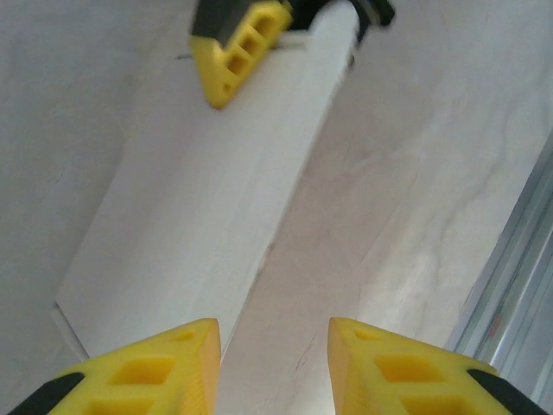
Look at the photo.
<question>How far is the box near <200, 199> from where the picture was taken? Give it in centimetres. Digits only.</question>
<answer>17.3</answer>
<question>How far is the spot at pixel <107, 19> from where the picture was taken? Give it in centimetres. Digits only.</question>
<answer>31.4</answer>
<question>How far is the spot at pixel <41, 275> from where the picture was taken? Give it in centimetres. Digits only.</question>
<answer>25.0</answer>
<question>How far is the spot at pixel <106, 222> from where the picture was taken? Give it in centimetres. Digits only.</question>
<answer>24.3</answer>
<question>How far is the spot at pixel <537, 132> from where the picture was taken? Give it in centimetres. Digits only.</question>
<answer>34.0</answer>
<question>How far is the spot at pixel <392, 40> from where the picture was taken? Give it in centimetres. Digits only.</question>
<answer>34.8</answer>
